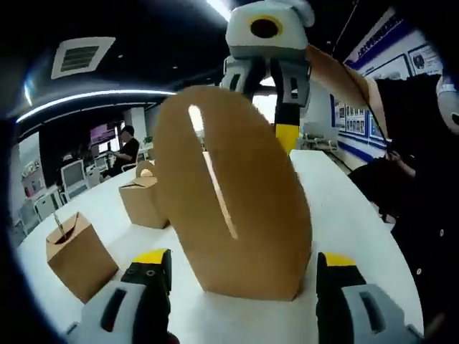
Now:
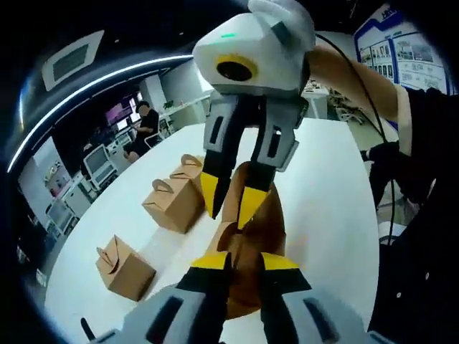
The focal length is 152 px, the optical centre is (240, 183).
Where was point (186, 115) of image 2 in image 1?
hidden
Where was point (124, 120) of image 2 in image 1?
[105, 144]
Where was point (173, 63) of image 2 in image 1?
[160, 98]
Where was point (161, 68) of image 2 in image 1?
[147, 101]
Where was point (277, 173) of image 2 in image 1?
hidden
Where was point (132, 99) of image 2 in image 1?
[115, 127]
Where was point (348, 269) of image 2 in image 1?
[366, 242]
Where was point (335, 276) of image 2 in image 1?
[357, 250]
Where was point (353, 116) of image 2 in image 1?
hidden
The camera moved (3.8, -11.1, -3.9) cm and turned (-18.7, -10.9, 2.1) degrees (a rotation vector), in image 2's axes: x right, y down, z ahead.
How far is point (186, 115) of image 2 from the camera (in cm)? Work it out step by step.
Match in image 1: hidden, so can't triangulate
Estimated depth ≈ 377.8 cm
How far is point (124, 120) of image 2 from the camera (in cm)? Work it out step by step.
Match in image 1: (105, 144)
Lens distortion: too large to triangulate
Estimated depth ≈ 212.3 cm
